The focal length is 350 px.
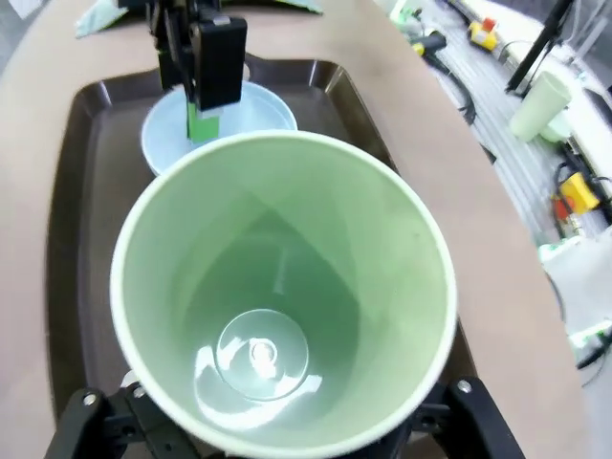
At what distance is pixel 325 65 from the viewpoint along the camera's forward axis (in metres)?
0.348

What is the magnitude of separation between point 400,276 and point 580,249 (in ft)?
1.498

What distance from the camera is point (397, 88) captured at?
394mm

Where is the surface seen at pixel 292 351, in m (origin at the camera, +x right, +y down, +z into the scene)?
(-0.004, 0.063, 0.183)

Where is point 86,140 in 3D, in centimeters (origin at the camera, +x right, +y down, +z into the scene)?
(-20.1, -9.1, 27.8)

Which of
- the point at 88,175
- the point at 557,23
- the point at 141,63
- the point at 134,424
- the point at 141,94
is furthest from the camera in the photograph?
the point at 557,23

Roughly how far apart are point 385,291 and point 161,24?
24.7 cm

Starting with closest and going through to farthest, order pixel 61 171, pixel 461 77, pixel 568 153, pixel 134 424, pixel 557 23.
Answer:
pixel 134 424 < pixel 61 171 < pixel 557 23 < pixel 568 153 < pixel 461 77

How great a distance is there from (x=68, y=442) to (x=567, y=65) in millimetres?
1422

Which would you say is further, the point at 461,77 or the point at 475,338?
the point at 461,77

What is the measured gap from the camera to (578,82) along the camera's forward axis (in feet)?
2.591

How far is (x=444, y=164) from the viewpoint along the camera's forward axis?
345mm

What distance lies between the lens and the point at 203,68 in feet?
0.576

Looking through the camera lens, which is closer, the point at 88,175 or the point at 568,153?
the point at 88,175

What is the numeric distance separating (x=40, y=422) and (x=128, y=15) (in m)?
0.514

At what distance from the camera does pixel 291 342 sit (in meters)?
0.185

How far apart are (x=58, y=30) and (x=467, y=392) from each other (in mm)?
617

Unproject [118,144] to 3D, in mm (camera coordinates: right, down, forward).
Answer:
(-167, -85, 284)

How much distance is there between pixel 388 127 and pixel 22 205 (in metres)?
0.376

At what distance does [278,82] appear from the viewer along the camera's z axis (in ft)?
1.145

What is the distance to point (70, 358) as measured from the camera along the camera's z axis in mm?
190

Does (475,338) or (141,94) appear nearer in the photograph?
(475,338)

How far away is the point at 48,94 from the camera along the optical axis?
1.002 ft
